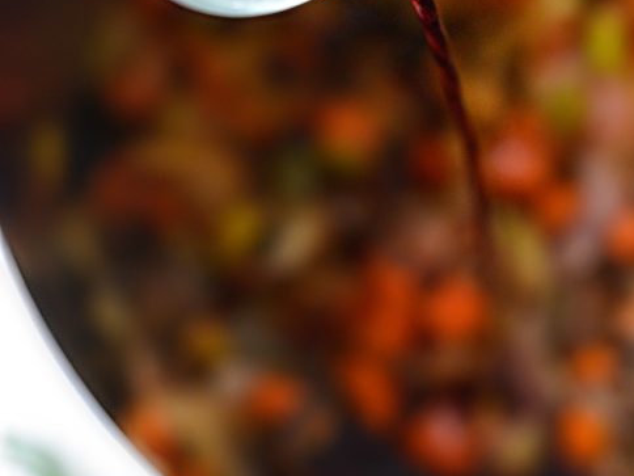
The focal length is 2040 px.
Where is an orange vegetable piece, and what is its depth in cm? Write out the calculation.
Position in the image: (443, 443)
Edges: (414, 415), (474, 472)
Span in pixels = sqrt((474 - 414)^2 + (472 - 415)^2) = 83 px
Real span ≈ 1.2 cm
Distance = focal length * real span / span in pixels = 2040 * 1.2 / 83 = 29.5 cm
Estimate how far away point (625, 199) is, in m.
0.31
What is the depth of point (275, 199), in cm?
30.5
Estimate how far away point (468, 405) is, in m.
0.30
